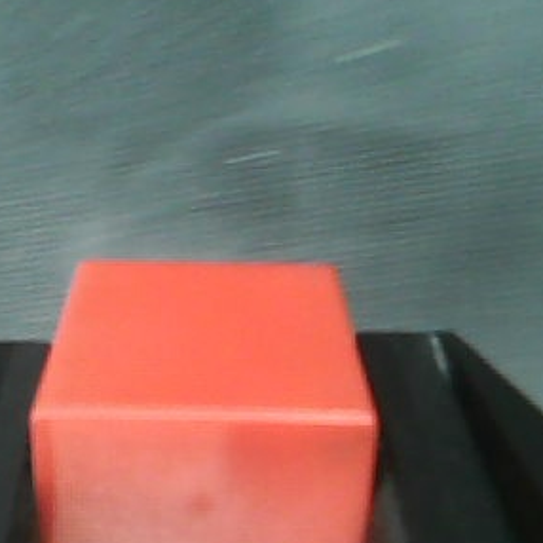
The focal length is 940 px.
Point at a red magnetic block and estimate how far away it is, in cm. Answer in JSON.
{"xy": [205, 422], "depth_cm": 8.9}
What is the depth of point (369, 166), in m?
0.17
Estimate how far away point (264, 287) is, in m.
0.11
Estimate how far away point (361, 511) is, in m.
0.09
